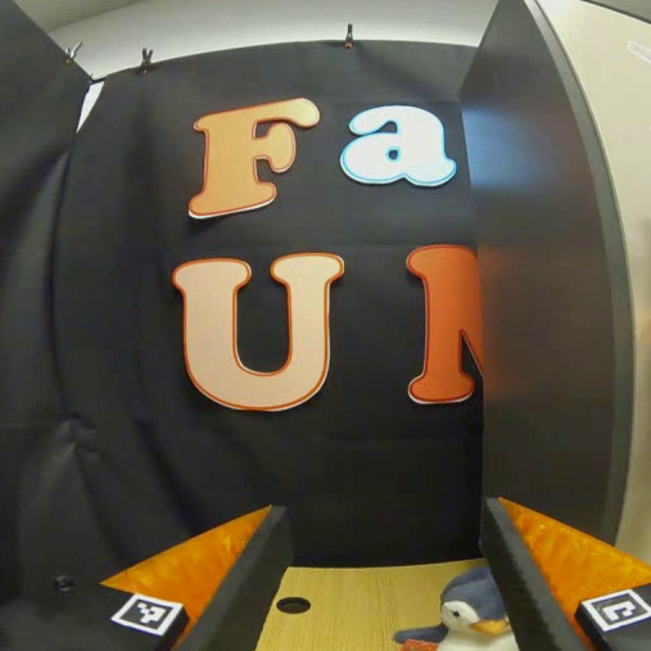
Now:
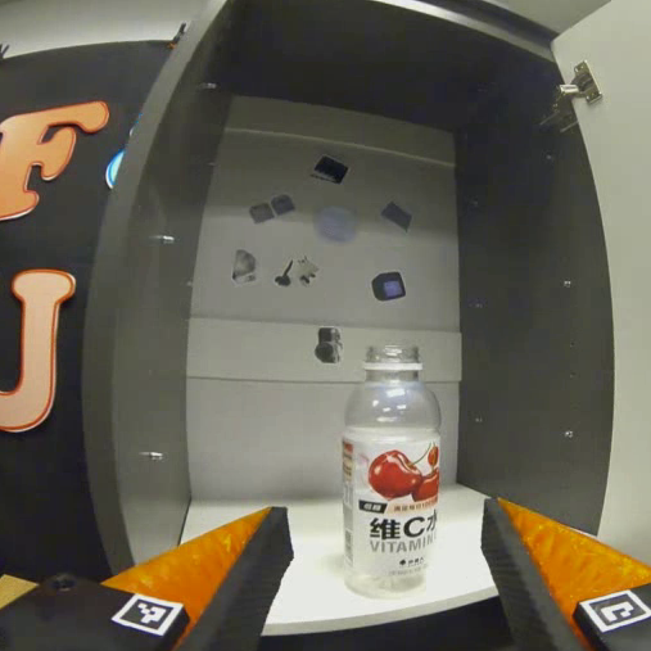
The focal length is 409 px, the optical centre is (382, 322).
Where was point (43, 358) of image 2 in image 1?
[315, 336]
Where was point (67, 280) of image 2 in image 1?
[335, 261]
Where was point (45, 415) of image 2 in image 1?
[317, 390]
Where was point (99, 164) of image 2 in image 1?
[331, 156]
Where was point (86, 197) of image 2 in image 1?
[329, 185]
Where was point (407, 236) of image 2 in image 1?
hidden
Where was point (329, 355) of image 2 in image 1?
hidden
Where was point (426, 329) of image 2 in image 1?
out of view
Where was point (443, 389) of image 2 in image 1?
out of view
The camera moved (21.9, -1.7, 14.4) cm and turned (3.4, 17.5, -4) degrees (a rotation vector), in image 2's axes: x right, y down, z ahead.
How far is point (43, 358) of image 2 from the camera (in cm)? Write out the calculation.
In image 1: (315, 336)
Lens distortion: too large to triangulate
Depth by eye ≈ 49.4 cm
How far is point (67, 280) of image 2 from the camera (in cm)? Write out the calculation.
In image 1: (335, 261)
Lens distortion: too large to triangulate
Depth by eye ≈ 52.4 cm
